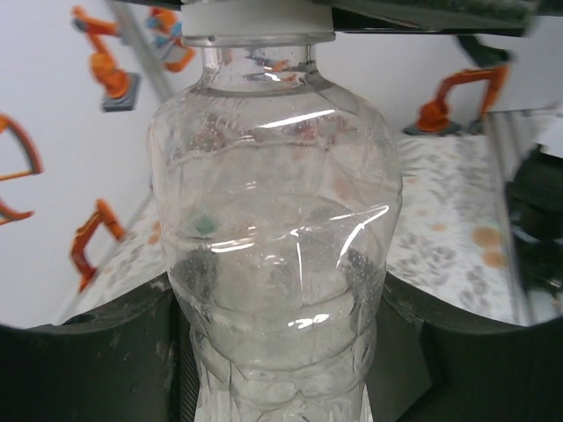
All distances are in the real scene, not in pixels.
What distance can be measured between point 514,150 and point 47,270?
2.883 ft

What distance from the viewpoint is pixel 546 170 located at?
395 millimetres

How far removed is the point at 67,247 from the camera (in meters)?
0.667

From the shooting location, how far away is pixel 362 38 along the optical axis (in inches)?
26.02

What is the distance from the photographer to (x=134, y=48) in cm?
79.1

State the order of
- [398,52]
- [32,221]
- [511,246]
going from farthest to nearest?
1. [398,52]
2. [32,221]
3. [511,246]

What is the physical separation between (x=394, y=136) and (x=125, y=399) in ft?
2.601

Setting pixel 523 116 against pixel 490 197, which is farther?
pixel 523 116

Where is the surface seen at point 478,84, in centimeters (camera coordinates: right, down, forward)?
(39.2, -24.8, 66.6)

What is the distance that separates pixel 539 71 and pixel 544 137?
328 mm

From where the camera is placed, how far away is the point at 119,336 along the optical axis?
0.208ft

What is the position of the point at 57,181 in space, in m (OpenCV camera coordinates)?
(-0.417, -0.057, 0.645)

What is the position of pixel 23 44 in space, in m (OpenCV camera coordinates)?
(-0.434, -0.285, 0.581)

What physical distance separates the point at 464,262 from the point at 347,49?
461 millimetres

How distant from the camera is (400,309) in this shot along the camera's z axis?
0.081 m

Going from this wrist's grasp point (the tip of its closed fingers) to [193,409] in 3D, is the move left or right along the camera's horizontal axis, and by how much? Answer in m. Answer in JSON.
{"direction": "left", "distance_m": 0.029}

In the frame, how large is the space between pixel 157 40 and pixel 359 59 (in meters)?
0.458

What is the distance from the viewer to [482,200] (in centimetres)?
56.0

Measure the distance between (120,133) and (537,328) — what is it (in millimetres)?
853

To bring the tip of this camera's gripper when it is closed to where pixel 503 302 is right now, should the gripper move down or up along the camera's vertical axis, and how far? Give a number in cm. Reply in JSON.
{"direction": "down", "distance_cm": 10.0}

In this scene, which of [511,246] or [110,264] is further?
[110,264]

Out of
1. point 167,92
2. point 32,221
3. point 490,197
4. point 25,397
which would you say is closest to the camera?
point 25,397

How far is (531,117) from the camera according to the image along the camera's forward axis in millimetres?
660

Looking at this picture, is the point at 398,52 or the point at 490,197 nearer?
the point at 490,197

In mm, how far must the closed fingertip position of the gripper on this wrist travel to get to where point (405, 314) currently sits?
77

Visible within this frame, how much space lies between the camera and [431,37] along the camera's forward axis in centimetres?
62.6

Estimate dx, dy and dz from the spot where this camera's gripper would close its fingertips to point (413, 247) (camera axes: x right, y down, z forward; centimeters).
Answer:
(21.0, 3.7, 38.6)
